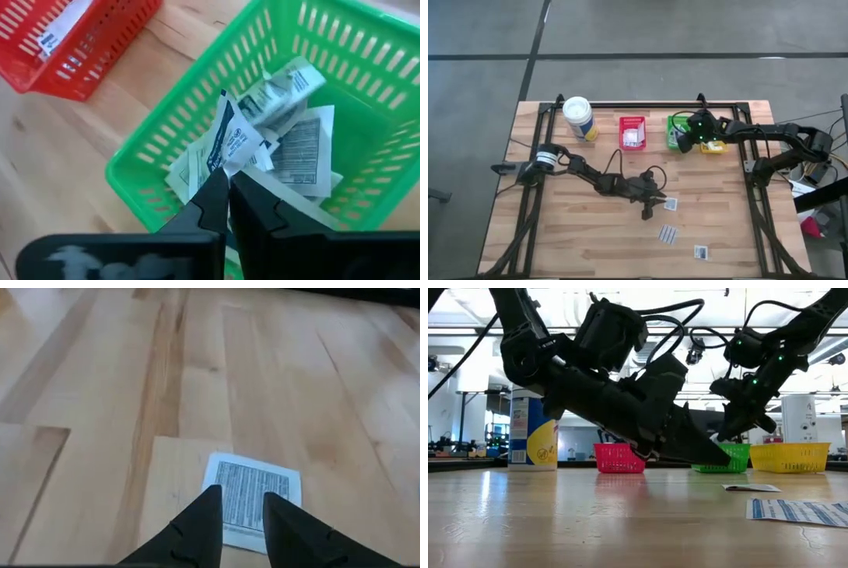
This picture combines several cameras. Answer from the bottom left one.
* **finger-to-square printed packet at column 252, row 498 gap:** 3.6 cm
